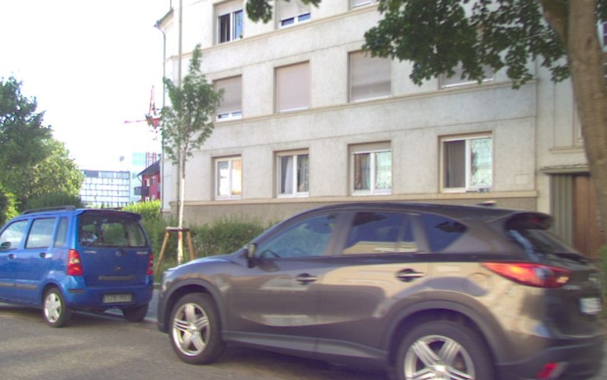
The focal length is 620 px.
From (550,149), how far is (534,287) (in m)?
13.7

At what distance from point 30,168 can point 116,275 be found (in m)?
11.4

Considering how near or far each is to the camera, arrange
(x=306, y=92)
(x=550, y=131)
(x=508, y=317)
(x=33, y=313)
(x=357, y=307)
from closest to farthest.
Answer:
(x=508, y=317), (x=357, y=307), (x=33, y=313), (x=550, y=131), (x=306, y=92)

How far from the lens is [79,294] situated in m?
8.12

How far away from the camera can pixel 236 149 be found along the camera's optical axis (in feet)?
77.6

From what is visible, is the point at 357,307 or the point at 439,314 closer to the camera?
the point at 439,314

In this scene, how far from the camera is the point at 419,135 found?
758 inches

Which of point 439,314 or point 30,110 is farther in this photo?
point 30,110

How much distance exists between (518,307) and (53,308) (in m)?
6.26

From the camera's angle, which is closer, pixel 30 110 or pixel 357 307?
pixel 357 307

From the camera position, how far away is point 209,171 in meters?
24.5

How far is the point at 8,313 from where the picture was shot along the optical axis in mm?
8850

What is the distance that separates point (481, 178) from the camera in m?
18.7

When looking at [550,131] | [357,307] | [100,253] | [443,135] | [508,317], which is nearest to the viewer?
[508,317]

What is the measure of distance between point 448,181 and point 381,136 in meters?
2.51

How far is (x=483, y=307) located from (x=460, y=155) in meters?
14.9

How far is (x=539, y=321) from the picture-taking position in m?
4.46

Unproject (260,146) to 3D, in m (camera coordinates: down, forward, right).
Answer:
(-1.54, 22.94, -1.62)

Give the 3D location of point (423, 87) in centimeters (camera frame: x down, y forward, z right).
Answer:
(-251, 1609, 302)

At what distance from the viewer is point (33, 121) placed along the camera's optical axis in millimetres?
19413

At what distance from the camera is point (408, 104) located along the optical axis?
1958cm

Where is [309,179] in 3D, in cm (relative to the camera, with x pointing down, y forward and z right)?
(-33, 2155, 19)

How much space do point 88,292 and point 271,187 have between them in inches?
567
